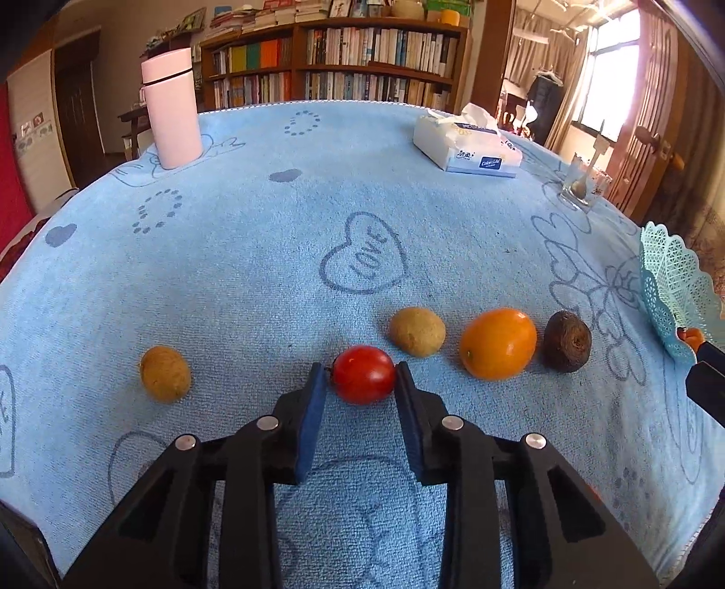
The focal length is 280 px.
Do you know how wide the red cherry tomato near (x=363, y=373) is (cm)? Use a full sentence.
The red cherry tomato near (x=363, y=373) is approximately 2.6 centimetres in width.
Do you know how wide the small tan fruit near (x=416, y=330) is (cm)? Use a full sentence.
The small tan fruit near (x=416, y=330) is approximately 2.8 centimetres in width.
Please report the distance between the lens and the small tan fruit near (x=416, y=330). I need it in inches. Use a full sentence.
The small tan fruit near (x=416, y=330) sits 5.1 inches from the camera.
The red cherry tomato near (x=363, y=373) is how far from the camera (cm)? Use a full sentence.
Seen from the camera, the red cherry tomato near (x=363, y=373) lies at a depth of 10.9 centimetres.
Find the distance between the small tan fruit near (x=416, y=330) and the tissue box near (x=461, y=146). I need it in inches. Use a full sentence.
The vector from the small tan fruit near (x=416, y=330) to the tissue box near (x=461, y=146) has a length of 9.7 inches.
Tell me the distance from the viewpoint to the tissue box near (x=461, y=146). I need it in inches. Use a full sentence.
In this image, the depth of the tissue box near (x=461, y=146) is roughly 10.4 inches.
